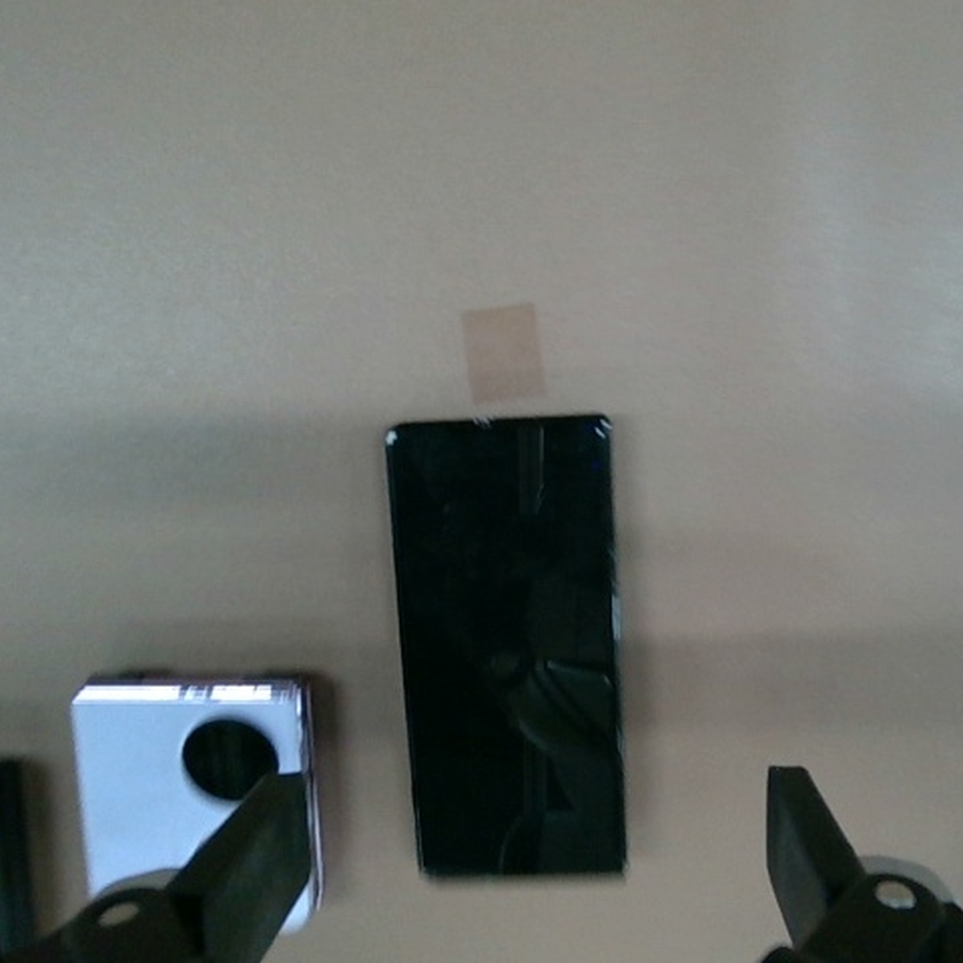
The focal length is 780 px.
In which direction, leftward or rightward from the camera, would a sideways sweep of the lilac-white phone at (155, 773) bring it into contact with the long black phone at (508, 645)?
rightward
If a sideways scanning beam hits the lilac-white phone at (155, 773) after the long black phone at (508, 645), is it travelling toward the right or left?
left
